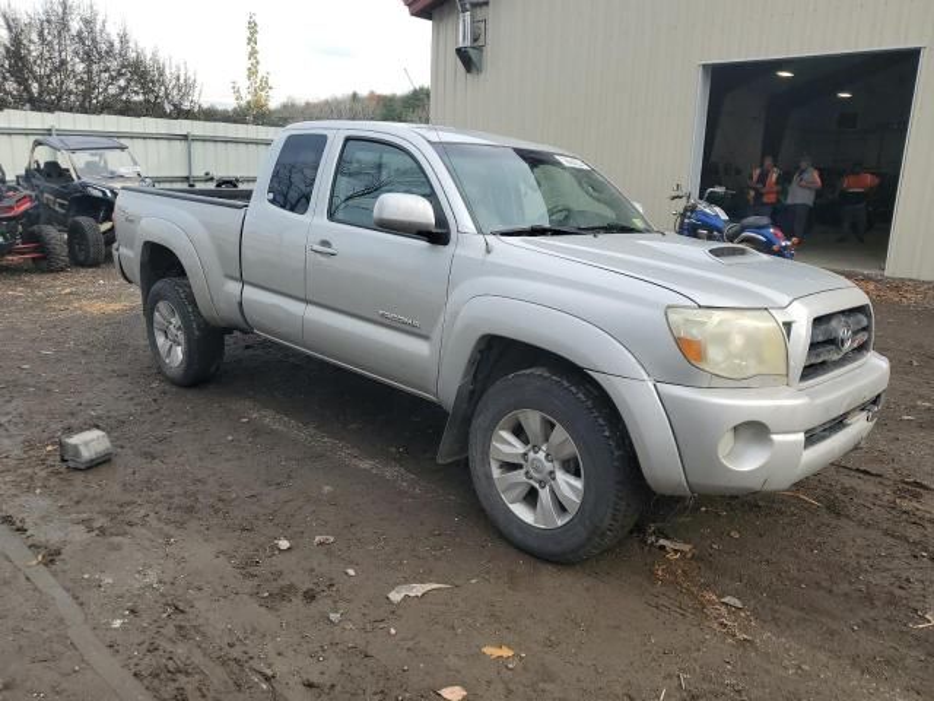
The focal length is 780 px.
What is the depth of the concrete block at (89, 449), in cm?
445.3
